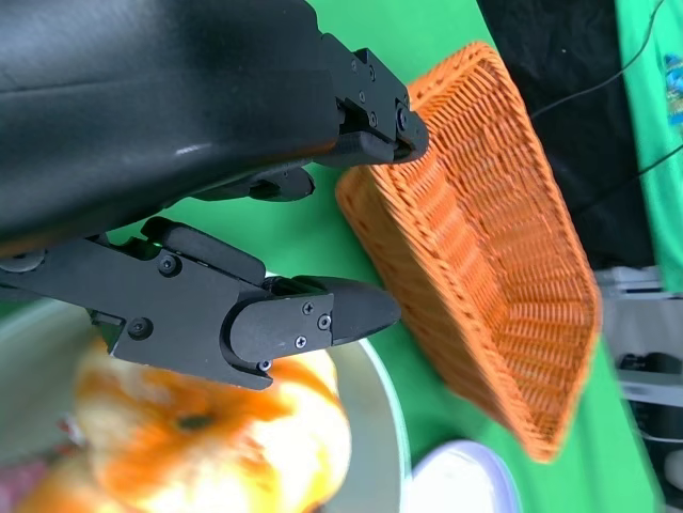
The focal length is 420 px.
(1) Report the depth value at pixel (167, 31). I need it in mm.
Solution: 69
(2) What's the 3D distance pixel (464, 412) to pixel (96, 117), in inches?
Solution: 15.3
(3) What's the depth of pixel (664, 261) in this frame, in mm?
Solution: 752
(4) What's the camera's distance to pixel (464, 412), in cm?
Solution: 38.4
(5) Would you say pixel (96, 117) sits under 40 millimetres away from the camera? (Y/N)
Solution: N
